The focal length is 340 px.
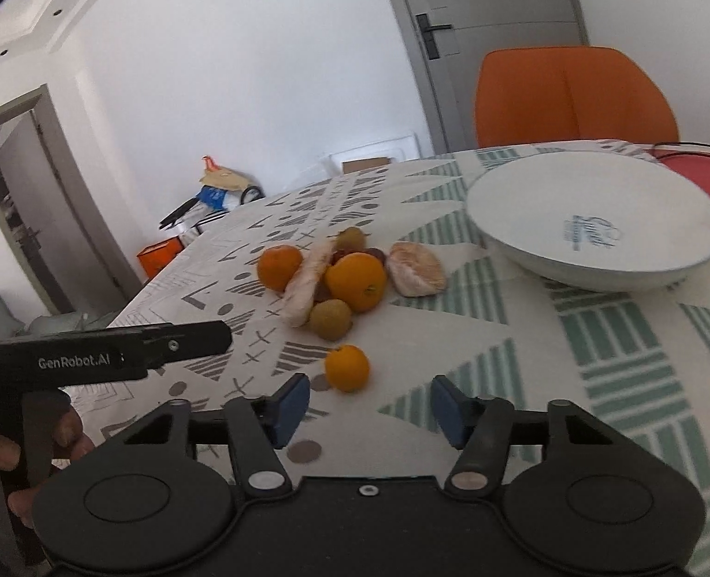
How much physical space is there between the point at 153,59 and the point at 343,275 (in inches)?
89.69

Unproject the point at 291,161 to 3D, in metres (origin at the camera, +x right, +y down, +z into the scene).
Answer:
(-0.353, -0.698, 1.789)

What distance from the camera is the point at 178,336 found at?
0.15m

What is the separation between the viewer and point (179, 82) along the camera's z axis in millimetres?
1594

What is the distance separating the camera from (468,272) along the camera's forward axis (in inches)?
9.15

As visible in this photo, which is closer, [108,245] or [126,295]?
[108,245]

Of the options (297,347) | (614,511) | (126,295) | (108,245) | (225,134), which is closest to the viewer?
(614,511)

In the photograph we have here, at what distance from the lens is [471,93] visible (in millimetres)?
1361

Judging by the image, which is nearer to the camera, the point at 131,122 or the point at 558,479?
the point at 558,479

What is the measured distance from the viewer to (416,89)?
142.5cm

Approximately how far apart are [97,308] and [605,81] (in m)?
3.39

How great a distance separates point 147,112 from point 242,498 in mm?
2457

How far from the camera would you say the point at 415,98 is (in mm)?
1453

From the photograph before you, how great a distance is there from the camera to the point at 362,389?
0.18 meters

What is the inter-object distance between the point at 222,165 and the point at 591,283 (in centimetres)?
210.1

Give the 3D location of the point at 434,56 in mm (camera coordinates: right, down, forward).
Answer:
(352, -1065, 1297)

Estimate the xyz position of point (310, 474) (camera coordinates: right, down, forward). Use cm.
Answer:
(-2.2, 8.9, 14.8)

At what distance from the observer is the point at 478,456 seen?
0.205ft

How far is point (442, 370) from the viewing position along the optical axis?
0.17 m

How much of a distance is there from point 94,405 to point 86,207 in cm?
270.4

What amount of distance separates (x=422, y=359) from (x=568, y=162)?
0.24 meters

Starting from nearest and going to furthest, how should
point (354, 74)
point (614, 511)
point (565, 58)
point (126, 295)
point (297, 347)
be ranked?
point (614, 511)
point (297, 347)
point (565, 58)
point (354, 74)
point (126, 295)

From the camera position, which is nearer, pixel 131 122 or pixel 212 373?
pixel 212 373
